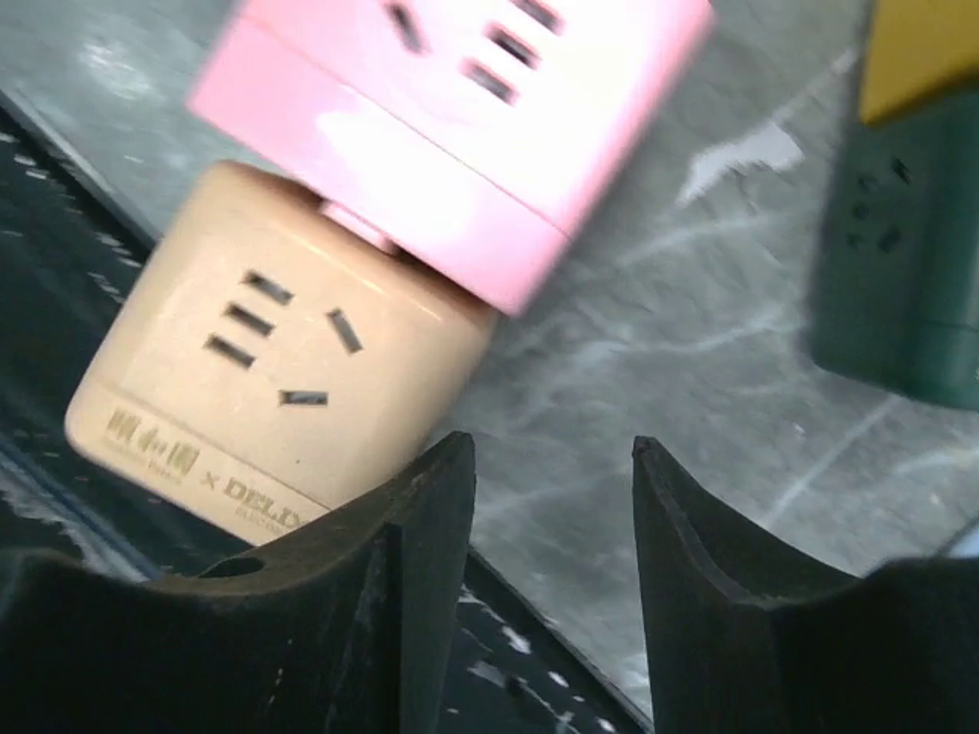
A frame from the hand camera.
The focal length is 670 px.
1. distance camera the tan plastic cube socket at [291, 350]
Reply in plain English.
Close to 0.110m.
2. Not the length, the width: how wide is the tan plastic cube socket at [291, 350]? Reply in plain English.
Looks like 0.054m.
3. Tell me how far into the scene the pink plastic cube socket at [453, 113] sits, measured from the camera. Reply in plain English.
It's roughly 0.099m from the lens.
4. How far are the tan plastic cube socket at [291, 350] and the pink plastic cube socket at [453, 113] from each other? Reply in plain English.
roughly 0.047m
